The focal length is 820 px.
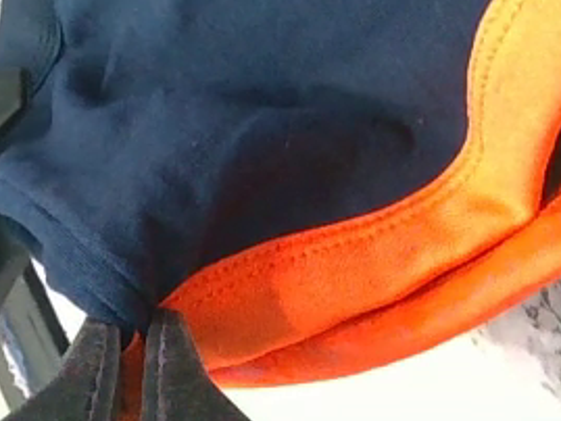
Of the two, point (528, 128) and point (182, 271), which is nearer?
point (528, 128)

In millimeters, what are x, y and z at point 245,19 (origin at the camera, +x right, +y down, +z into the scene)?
(-8, -43, 186)

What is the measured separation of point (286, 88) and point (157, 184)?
0.137 ft

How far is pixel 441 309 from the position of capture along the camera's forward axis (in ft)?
0.478

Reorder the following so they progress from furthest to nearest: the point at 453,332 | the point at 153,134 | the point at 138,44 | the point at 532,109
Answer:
the point at 138,44 → the point at 153,134 → the point at 453,332 → the point at 532,109

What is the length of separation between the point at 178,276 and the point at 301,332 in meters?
0.025

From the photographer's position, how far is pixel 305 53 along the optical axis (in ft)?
0.588

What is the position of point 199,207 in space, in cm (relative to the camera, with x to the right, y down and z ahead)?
(-1.6, -0.1, 15.7)

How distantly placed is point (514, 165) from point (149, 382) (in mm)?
62

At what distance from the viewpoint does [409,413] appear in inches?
7.98

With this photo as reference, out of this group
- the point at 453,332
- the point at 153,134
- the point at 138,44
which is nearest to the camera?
the point at 453,332

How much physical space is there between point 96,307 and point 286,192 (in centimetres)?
4.8

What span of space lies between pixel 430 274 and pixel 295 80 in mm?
59

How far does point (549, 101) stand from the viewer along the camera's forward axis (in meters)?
0.116

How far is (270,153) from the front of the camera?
16.7 cm

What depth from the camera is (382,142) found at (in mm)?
170

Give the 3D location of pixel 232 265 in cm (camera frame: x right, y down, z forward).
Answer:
(-0.9, 1.0, 14.9)

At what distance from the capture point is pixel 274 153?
16.7 cm

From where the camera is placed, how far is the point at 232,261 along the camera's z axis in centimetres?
15.0

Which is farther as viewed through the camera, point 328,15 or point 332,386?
point 332,386

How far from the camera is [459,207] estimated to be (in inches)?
5.42

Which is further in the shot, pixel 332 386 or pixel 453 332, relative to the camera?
pixel 332 386

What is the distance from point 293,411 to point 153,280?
113 millimetres
